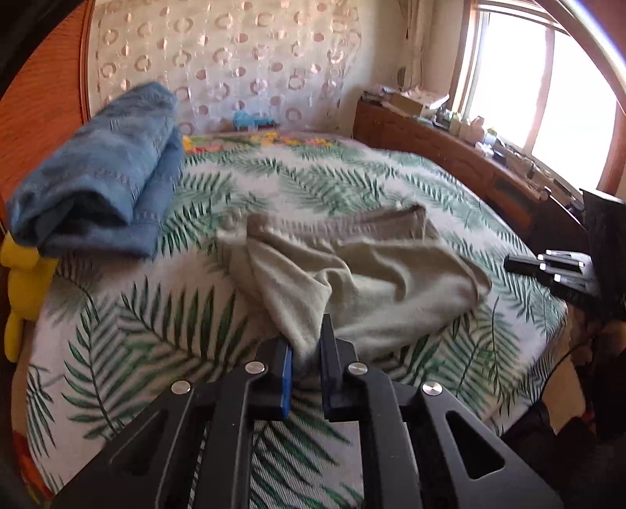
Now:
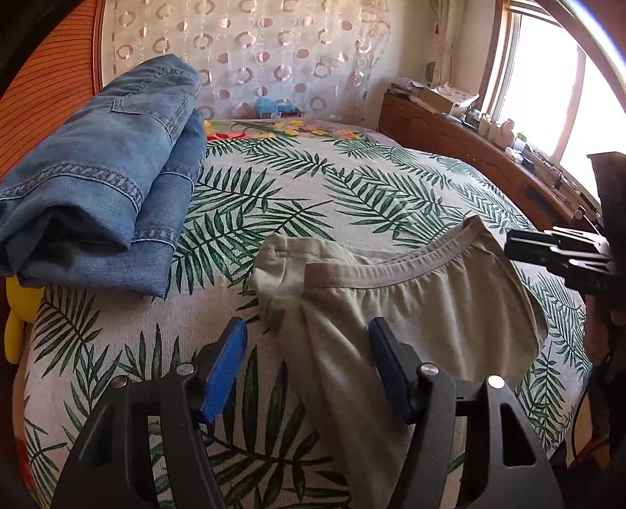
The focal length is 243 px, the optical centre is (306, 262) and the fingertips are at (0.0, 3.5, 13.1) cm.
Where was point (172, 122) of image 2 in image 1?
[157, 139]
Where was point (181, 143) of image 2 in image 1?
[165, 155]
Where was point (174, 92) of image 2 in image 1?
[158, 115]
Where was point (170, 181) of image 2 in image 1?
[157, 184]
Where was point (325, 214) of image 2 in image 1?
[274, 203]
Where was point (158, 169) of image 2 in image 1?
[149, 173]
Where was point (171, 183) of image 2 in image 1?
[157, 184]
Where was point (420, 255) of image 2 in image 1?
[346, 221]
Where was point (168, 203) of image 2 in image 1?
[156, 198]
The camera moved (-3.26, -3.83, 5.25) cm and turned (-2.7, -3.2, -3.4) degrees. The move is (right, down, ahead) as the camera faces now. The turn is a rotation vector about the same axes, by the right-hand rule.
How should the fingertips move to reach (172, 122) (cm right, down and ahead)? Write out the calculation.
Match in image 1: (157, 139)
Lens distortion: too large to triangulate
Depth ≈ 15.1 cm
Right of the camera ≈ -11.0 cm
Down from the camera ≈ -11.5 cm
From the fingertips = (right, down, depth) − fingertips = (-11.0, -11.5, 15.1) − (0.0, 3.5, 13.1) = (-11.0, -15.0, 2.0) cm
Is that point where the fingertips would close? no
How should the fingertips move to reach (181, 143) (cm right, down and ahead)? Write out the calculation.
Match in image 1: (165, 155)
Lens distortion: too large to triangulate
Depth ≈ 18.4 cm
Right of the camera ≈ -11.6 cm
Down from the camera ≈ -11.1 cm
From the fingertips = (right, down, depth) − fingertips = (-11.6, -11.1, 18.4) − (0.0, 3.5, 13.1) = (-11.6, -14.6, 5.3) cm
Is that point where the fingertips would close? no
